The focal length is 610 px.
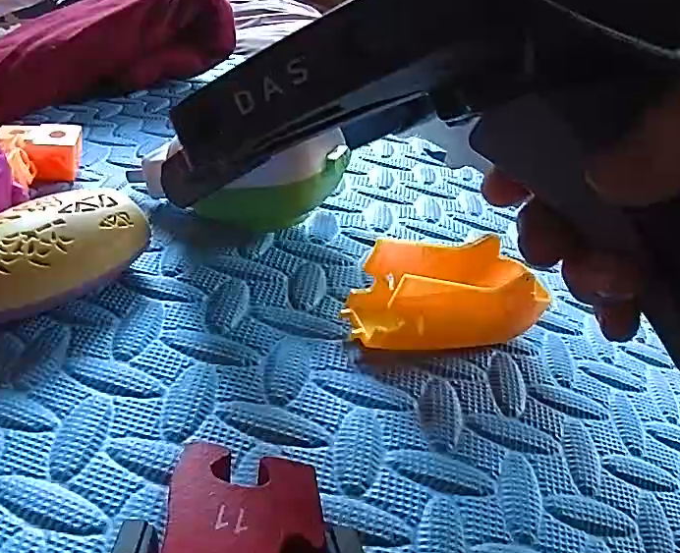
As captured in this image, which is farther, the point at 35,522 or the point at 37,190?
the point at 37,190

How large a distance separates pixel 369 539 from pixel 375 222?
0.160 metres

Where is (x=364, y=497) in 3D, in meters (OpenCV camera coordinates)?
(0.007, 0.055, 0.144)

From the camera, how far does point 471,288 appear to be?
0.186 metres

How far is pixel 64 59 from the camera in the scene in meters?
0.323

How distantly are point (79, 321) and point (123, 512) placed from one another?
7.5cm

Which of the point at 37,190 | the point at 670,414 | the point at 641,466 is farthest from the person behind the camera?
the point at 37,190

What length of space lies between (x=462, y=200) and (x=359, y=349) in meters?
0.148

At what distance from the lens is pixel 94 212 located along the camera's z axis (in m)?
0.185

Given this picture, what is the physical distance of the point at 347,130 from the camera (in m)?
0.241

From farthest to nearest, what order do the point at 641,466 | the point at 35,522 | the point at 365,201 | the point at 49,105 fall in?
the point at 49,105, the point at 365,201, the point at 641,466, the point at 35,522

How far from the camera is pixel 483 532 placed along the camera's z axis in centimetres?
14.1

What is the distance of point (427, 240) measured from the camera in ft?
0.874

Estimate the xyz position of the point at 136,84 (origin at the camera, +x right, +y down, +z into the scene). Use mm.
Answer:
(-128, -131, 372)

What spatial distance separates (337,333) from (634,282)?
9.6 cm

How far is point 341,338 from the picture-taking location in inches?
7.70

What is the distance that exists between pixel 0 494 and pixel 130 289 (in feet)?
0.296

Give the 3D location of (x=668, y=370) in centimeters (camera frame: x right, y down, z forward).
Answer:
(13.8, 3.2, 22.3)

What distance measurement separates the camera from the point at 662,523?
0.505 ft

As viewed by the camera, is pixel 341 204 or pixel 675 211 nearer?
pixel 675 211

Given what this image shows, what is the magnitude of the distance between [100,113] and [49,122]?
1.26 inches

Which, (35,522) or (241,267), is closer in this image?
(35,522)

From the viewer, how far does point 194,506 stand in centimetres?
11.4
